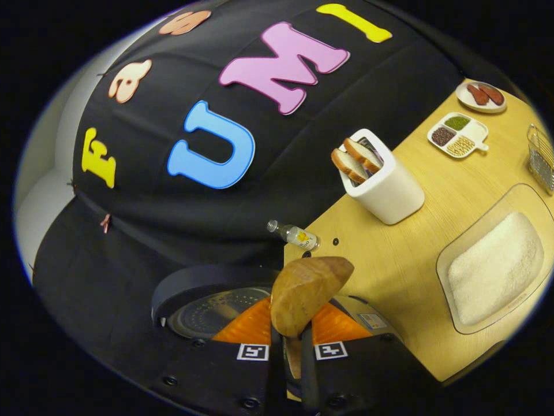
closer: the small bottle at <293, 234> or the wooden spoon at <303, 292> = The wooden spoon
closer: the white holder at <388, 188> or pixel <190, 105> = The white holder at <388, 188>
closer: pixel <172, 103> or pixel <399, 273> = Pixel <399, 273>
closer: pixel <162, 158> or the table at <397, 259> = The table at <397, 259>
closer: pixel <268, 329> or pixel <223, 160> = Pixel <268, 329>
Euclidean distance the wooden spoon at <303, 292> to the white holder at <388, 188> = 306 mm
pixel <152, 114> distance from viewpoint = 455 mm
